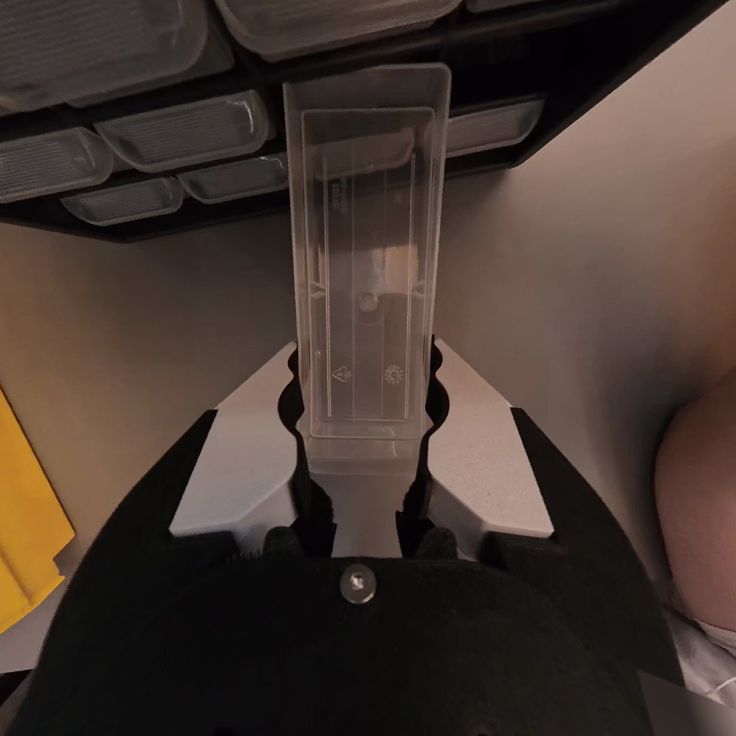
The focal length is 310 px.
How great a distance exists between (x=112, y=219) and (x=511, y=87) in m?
0.203

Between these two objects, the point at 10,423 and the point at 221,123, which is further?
the point at 10,423

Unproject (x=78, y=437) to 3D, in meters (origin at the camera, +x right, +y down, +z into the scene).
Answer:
(-0.232, 0.056, 0.247)

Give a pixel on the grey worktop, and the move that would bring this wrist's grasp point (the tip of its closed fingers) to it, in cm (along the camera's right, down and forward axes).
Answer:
[159,318], offset (-15.0, -2.1, 7.1)

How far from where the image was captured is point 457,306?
0.731 feet

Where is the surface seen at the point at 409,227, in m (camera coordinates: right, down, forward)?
(0.020, -0.067, 0.147)

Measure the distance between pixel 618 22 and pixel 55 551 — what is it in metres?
0.448

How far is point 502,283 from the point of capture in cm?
21.9

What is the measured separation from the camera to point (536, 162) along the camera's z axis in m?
0.200

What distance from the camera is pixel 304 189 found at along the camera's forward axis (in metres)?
0.125

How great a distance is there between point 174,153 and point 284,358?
86mm

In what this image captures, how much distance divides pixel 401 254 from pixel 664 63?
210mm

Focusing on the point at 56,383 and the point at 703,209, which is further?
the point at 56,383

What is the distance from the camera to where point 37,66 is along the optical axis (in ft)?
0.223

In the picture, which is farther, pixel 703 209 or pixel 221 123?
pixel 703 209

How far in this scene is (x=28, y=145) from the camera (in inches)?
4.11

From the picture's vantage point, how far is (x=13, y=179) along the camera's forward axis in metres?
0.113

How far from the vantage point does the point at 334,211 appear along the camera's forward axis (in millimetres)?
143

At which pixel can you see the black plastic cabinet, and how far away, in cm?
[557, 99], 13.4 cm
